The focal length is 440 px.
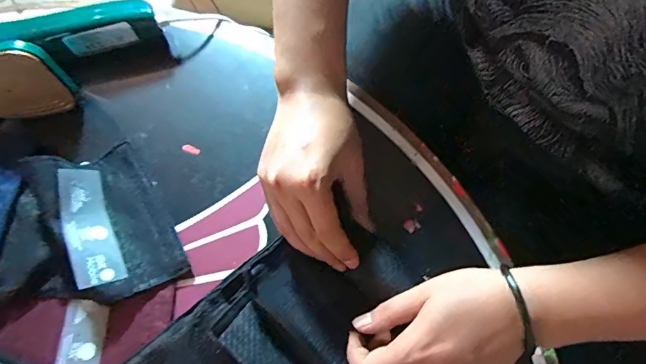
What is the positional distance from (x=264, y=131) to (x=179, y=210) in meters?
0.11

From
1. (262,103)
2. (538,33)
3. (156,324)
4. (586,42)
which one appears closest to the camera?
(586,42)

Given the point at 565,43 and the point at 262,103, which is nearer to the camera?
the point at 565,43

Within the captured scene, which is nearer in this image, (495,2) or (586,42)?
(586,42)

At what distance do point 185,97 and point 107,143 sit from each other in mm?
88

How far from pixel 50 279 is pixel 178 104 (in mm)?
199

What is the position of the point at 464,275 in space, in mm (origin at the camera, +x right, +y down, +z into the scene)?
(112, 73, 339)

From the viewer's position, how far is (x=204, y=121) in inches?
18.05

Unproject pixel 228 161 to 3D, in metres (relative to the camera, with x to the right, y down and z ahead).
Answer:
(-0.091, -0.020, 0.445)

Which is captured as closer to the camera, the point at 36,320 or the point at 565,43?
the point at 565,43

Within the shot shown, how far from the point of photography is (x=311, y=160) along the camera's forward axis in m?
0.33

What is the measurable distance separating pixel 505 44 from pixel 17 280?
47.0 cm

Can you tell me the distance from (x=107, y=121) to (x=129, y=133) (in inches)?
1.10

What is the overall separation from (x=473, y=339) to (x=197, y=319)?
9.36 inches

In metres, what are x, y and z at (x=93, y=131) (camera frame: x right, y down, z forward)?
(-0.228, -0.051, 0.467)

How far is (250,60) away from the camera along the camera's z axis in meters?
0.48

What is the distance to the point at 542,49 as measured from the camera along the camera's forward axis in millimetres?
308

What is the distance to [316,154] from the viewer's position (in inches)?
13.13

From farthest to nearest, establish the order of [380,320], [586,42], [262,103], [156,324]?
[262,103] → [156,324] → [380,320] → [586,42]

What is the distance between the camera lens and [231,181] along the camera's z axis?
44.0 centimetres

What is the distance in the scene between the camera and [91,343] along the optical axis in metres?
0.42

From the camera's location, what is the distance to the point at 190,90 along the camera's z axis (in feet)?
1.54

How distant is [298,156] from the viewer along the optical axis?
0.33 metres
